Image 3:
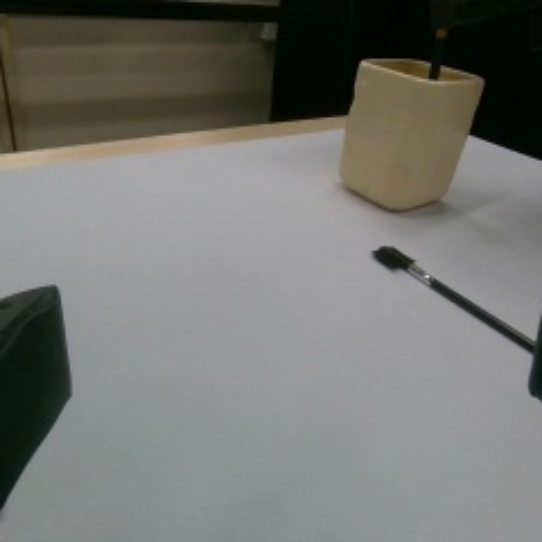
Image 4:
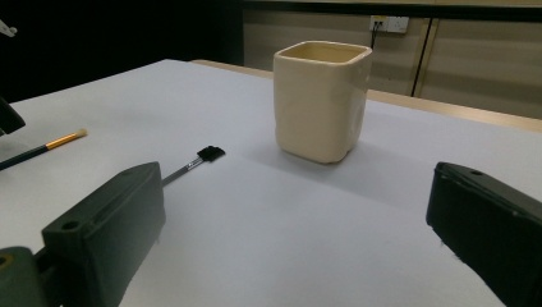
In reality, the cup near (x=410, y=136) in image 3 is ten centimetres wide.
